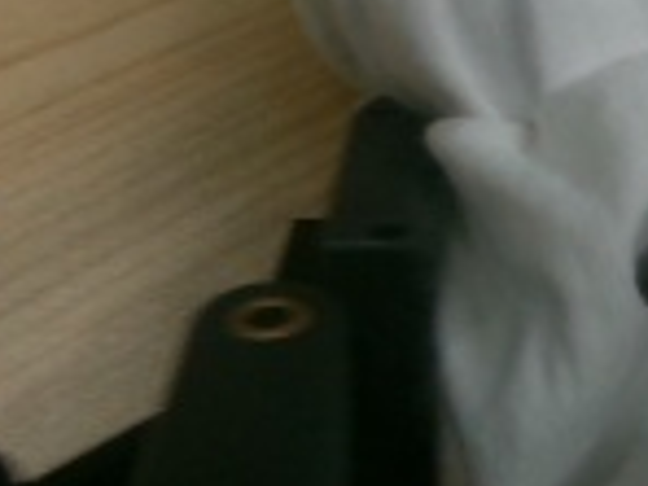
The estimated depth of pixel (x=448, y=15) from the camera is 3.5 inches.
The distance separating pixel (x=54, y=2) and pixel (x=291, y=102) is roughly 1.3 inches.
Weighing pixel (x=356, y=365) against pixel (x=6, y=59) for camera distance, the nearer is pixel (x=356, y=365).
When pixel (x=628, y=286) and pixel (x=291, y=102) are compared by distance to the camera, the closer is pixel (x=628, y=286).
